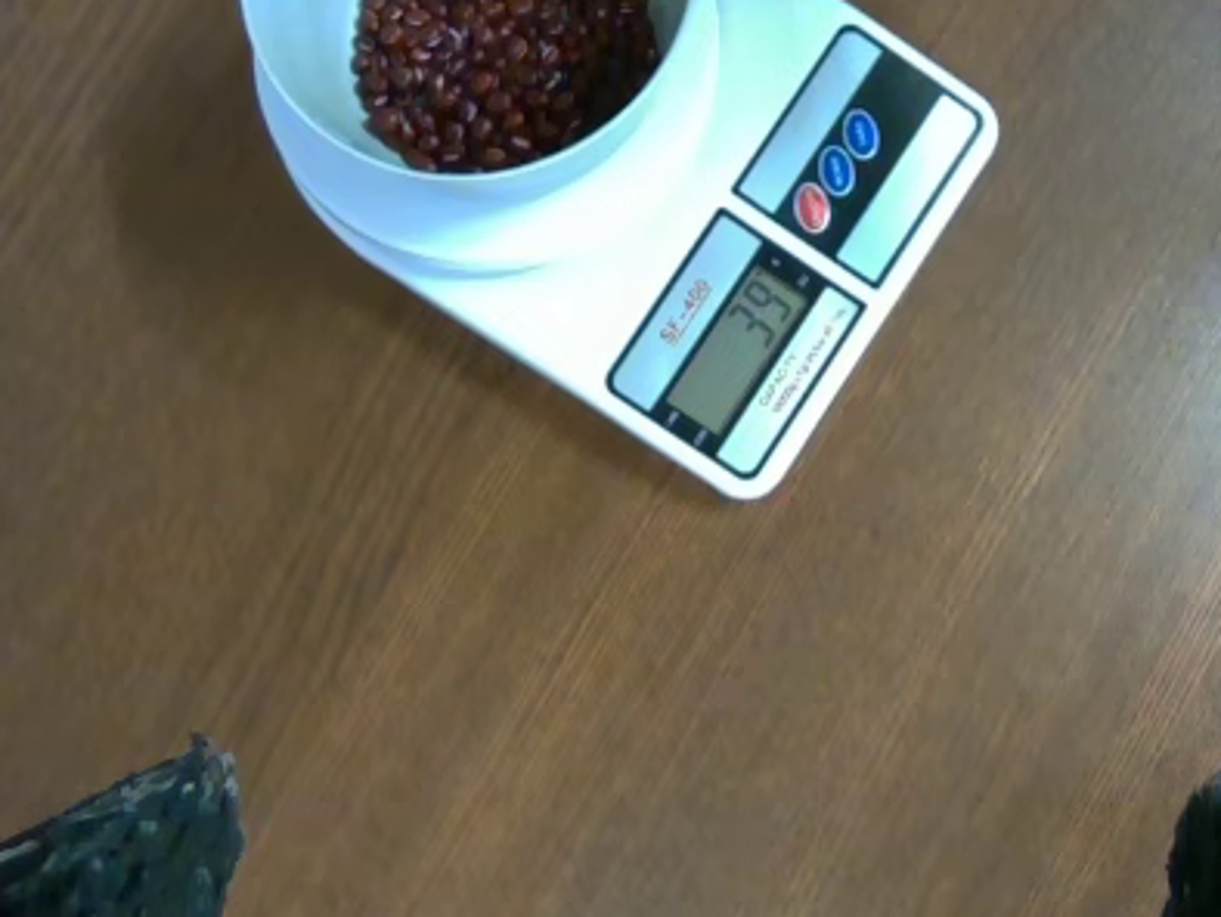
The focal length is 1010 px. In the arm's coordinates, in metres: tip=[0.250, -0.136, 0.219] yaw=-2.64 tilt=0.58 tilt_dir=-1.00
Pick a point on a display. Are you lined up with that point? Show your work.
Display: at (757, 323)
Spot straight below the gripper: (750, 662)
Error right in the picture ~ 0.002 m
Error up in the picture ~ 0.106 m
Picture right, in the arm's axes = (cos(yaw), sin(yaw)) = (cos(-2.64), sin(-2.64)) = (-0.877, -0.481)
Picture up, in the arm's axes = (-sin(yaw), cos(yaw)) = (0.481, -0.877)
Move = error right * picture right + error up * picture up = 0.002 * (-0.877, -0.481) + 0.106 * (0.481, -0.877) = (0.049, -0.094) m
Goal = tip + move = (0.250, -0.136) + (0.049, -0.094) = (0.299, -0.230) m
Distance to move = sqrt(0.049**2 + (-0.094)**2) = 0.106 m
Lined up (within 0.02 m)? 0.106 >= 0.02, so no
